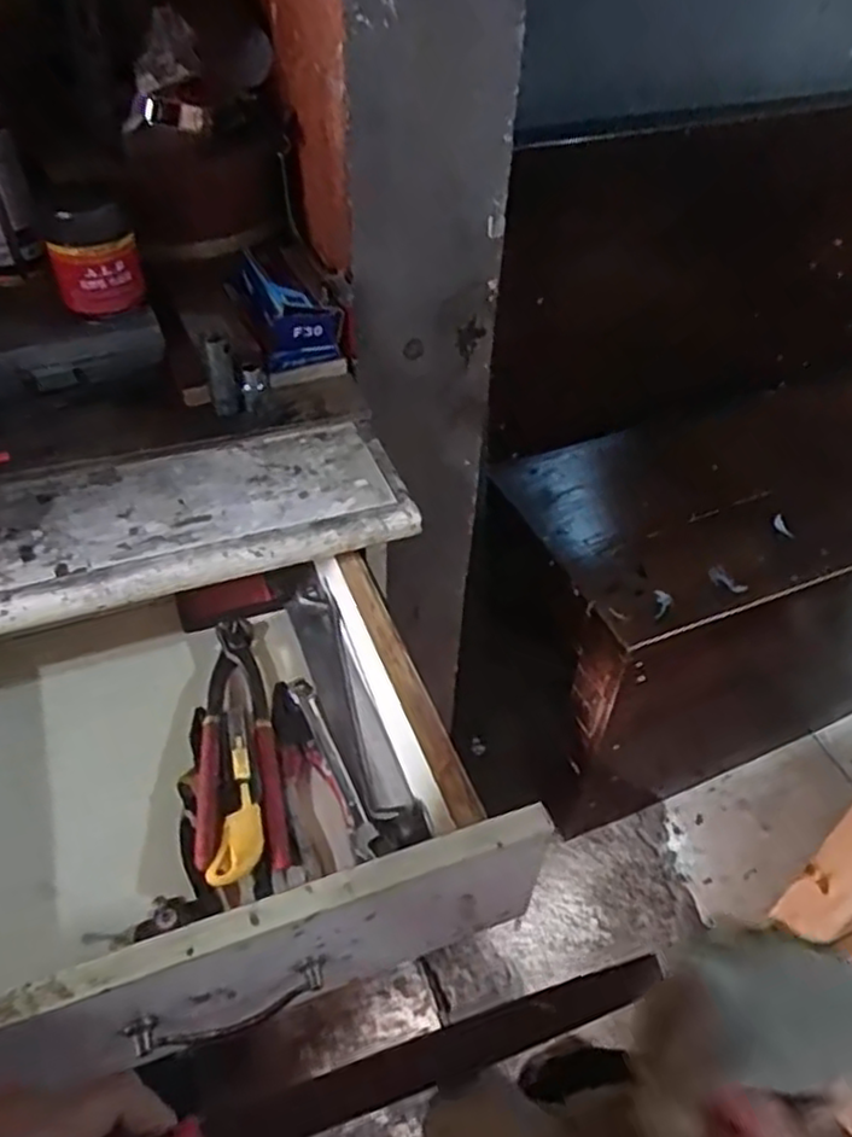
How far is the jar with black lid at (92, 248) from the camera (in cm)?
68.8
